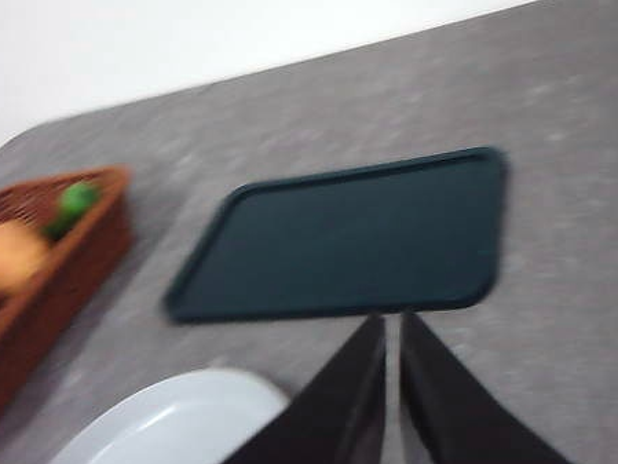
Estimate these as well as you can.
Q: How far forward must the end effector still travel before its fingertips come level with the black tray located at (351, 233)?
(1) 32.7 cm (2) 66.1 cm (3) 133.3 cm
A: (1)
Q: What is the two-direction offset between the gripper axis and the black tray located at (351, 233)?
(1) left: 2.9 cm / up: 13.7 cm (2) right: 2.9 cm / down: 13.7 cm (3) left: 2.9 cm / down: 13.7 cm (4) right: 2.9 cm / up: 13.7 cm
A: (3)
